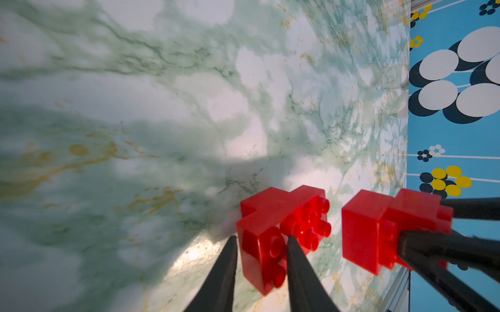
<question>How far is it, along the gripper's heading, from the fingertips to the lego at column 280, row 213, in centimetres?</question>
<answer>1.2 cm</answer>
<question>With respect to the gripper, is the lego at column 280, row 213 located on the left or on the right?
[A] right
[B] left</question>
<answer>[A] right</answer>
